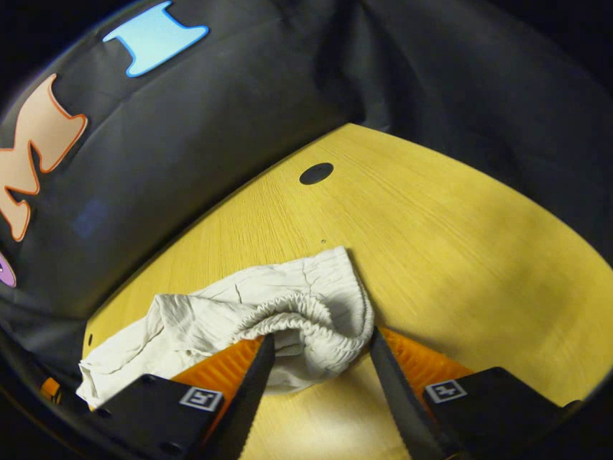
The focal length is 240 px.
[INFO] depth of the yellow wooden counter at [488, 249]: 14.6cm
[INFO] line length the spot at pixel [433, 267] to the yellow wooden counter at [488, 249]: 5.3cm
[INFO] the spot at pixel [236, 215] depth from viewpoint: 37.1cm
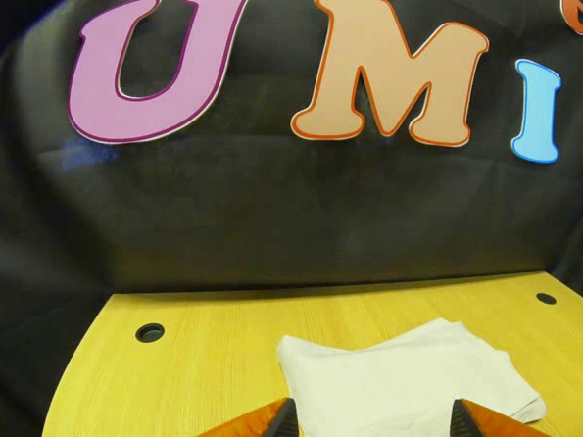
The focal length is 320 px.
[INFO] depth of the spot at pixel [552, 405]: 25.0cm
[INFO] line length the spot at pixel [437, 335] to the folded trousers at [401, 400]: 16.5cm
[INFO] the folded trousers at [401, 400] depth from viewpoint: 27.8cm
